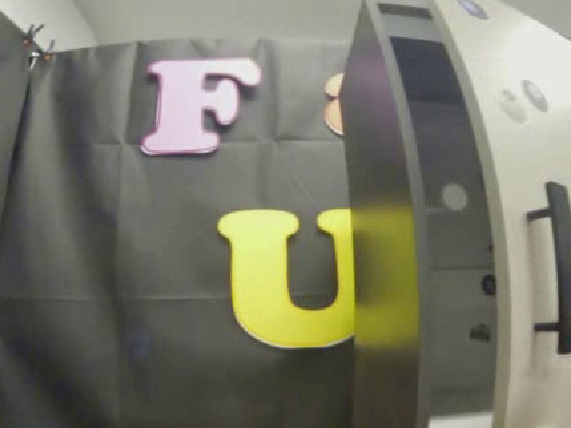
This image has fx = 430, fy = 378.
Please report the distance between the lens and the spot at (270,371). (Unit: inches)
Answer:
32 in
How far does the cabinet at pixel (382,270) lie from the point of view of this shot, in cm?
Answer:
57 cm
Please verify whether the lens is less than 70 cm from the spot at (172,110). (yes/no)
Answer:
no
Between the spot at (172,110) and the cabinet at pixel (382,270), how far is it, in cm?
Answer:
75 cm
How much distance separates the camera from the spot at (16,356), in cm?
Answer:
76 cm
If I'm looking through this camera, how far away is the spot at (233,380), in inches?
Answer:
31 in
